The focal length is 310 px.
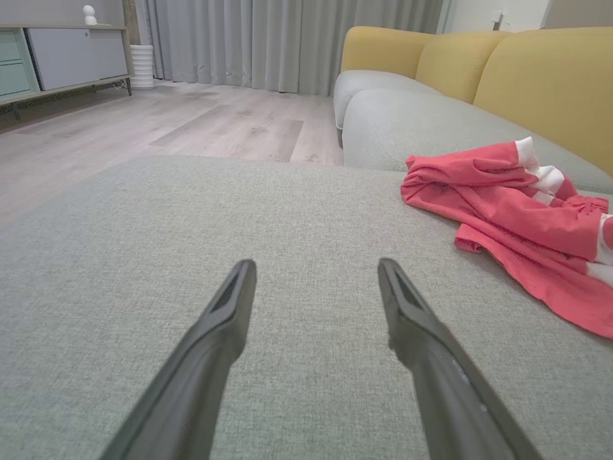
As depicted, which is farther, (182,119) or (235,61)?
(235,61)

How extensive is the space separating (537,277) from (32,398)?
33.1cm

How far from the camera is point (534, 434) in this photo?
147 millimetres

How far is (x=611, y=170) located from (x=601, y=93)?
0.227 meters

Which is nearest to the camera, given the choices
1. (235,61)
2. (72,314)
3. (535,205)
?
(72,314)

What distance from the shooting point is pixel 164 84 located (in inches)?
135.39

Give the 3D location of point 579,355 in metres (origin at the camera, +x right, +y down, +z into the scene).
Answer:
(0.175, 0.080, 0.185)

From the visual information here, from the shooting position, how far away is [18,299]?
0.669 ft

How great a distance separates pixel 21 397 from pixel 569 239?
0.359m

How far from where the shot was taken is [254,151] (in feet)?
5.602

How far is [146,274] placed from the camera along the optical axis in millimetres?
226

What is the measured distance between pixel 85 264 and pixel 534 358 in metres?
0.317

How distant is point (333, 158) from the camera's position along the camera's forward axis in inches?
67.54

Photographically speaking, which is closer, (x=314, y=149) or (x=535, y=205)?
(x=535, y=205)

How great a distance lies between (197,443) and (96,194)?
0.357m

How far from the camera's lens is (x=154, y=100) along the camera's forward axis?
104.49 inches

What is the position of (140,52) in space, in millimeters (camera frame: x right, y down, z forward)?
(-1500, -1612, 2878)

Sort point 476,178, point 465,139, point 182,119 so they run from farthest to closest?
point 182,119 > point 465,139 > point 476,178

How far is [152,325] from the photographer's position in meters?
0.190

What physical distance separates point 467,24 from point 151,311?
3.222 meters

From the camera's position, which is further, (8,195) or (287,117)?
(287,117)

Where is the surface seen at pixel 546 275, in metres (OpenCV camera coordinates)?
(0.188, 0.036, 0.234)

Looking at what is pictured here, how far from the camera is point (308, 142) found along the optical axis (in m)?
1.944
